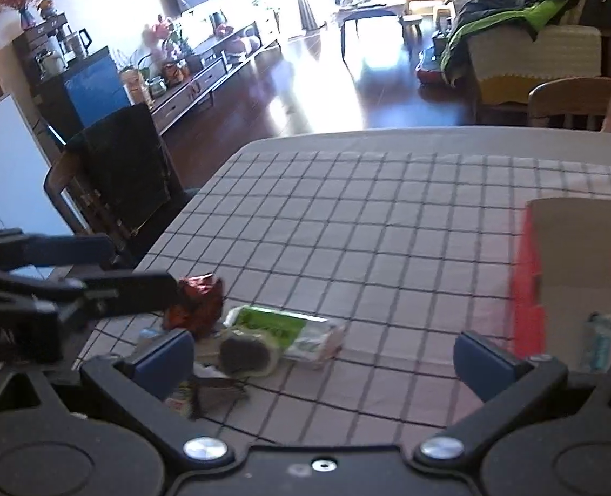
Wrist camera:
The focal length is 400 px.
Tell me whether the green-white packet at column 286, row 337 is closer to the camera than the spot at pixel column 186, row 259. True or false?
True
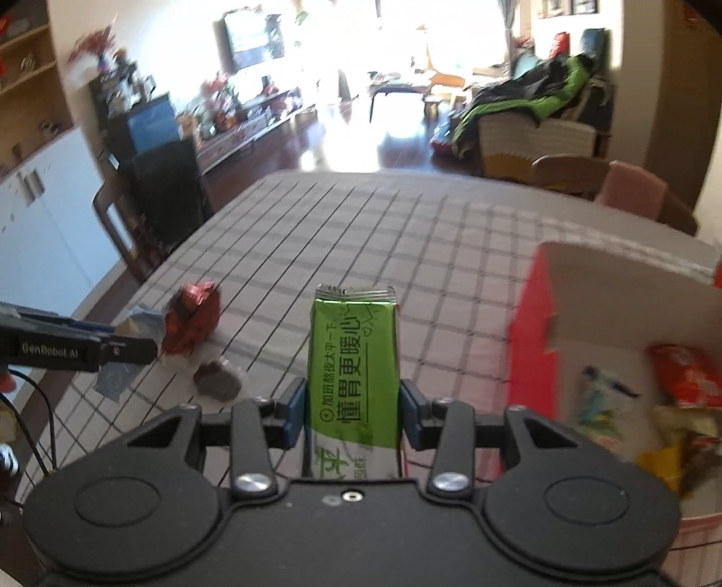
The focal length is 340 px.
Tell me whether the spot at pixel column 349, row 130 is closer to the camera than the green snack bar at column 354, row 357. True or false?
False
